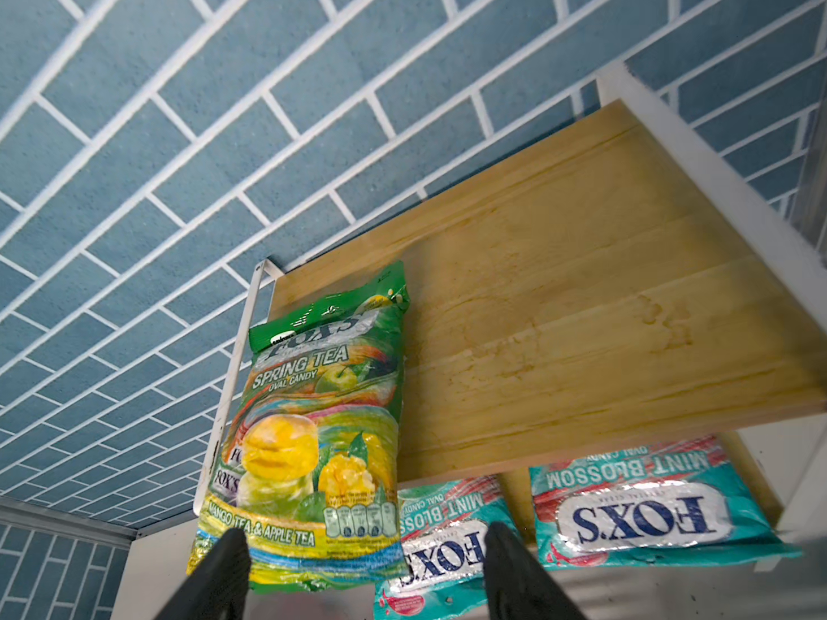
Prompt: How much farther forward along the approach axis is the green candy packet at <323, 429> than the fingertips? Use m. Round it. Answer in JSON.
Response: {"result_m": 0.09}

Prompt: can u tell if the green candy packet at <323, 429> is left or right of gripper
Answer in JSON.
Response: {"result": "left"}

